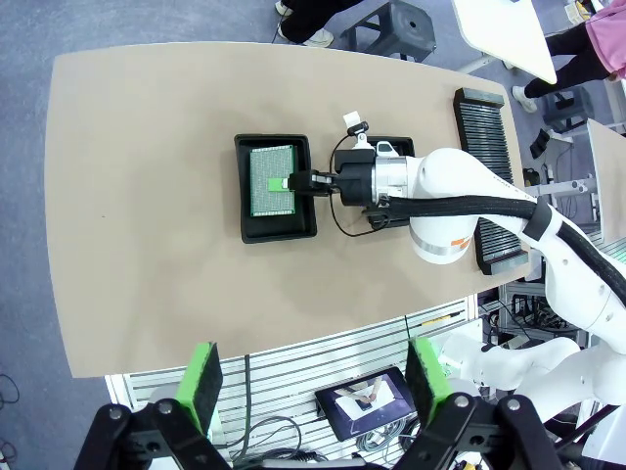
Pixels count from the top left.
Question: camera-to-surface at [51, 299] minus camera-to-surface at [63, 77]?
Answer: Approximately 66.5 cm.

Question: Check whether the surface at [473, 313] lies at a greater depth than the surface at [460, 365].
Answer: yep

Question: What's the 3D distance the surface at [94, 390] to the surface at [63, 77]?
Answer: About 127.8 cm, straight-line.

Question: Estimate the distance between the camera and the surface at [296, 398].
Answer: I'd say 80.0 cm.

